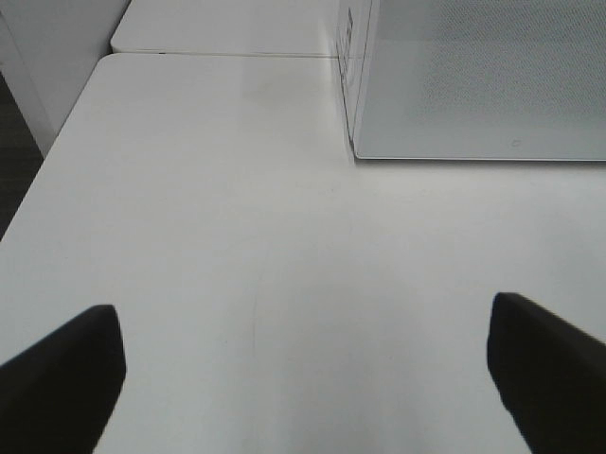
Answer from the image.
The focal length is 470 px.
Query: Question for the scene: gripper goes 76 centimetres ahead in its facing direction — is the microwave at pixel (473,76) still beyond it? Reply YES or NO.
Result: NO
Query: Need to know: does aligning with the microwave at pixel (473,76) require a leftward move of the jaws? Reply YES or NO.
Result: NO
